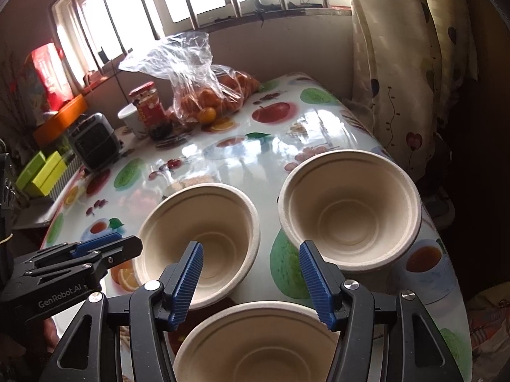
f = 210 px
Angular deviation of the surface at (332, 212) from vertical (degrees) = 80
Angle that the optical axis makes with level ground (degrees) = 46
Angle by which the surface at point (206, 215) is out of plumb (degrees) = 33
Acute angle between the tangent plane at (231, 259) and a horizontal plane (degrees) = 11
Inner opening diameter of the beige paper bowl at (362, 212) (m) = 0.118
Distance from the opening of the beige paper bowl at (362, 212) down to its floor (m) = 0.050
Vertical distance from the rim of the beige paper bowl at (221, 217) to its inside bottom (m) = 0.048
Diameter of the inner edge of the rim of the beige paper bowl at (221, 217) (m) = 0.117
